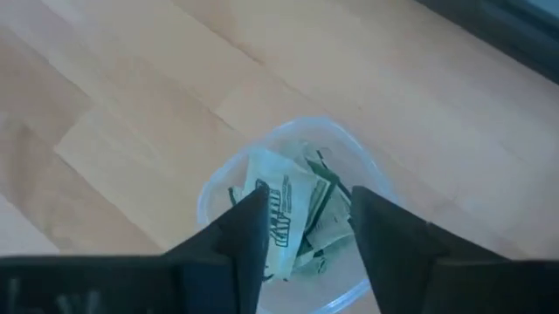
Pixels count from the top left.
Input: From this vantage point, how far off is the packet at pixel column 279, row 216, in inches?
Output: Approx. 4.5 inches.
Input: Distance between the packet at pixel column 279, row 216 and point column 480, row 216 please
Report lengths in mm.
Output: Approx. 132 millimetres.
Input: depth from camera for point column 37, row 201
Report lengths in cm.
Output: Approx. 19.3 centimetres.
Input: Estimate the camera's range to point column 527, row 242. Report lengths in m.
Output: Approx. 0.164 metres.
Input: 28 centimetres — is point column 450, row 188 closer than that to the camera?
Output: Yes.
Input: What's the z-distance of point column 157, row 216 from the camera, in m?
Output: Approx. 0.184 metres.
